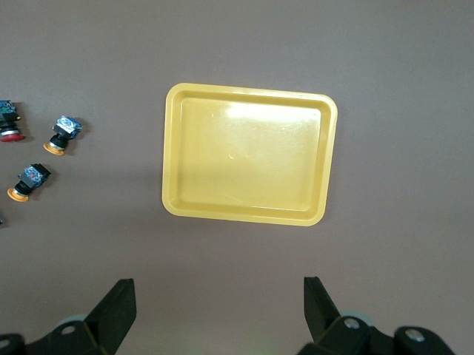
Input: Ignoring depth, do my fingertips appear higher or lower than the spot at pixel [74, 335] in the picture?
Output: The fingertips are higher in the picture.
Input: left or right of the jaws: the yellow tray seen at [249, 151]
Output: Confirmed: right.
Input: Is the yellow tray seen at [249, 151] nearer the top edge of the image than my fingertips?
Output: Yes.
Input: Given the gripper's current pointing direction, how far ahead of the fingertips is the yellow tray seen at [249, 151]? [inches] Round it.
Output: 17 inches in the pointing direction.
